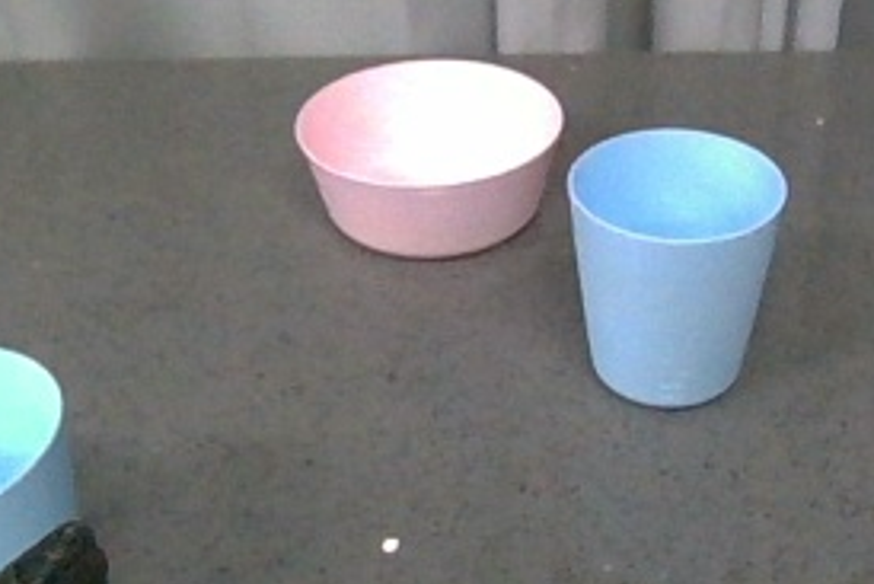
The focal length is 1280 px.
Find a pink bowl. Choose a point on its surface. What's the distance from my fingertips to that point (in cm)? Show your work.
Where the fingertips would meet: at (620, 553), depth ~ 10.0 cm
Pink bowl: at (432, 154), depth ~ 62.9 cm
Ahead = object depth - fingertip depth = 62.9 - 10.0 = 52.9 cm
Right of the fingertips ~ -5.2 cm
Down from the fingertips ~ -7.8 cm
Distance = sqrt(ahead**2 + right**2 + down**2) = sqrt(52.9**2 + (-5.2)**2 + (-7.8)**2) = 53.7 cm
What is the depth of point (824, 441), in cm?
45.8
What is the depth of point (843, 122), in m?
0.67
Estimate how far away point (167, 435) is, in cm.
46.4
